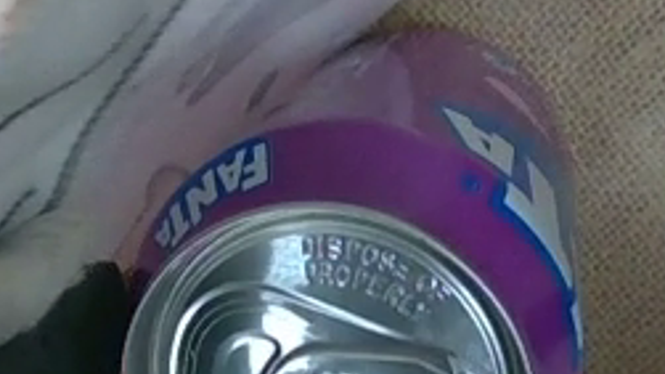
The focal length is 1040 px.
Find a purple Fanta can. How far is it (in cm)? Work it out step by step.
Location: (358, 343)
Endpoints: (134, 330), (575, 296)
Span in pixels = sqrt((575 - 134)**2 + (330 - 296)**2) = 442 px
Physical span ~ 5.4 cm
Distance = focal length * physical span / span in pixels = 1040 * 5.4 / 442 = 12.7 cm
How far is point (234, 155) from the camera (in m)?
0.134
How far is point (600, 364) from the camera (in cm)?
24.6
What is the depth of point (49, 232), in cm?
25.7
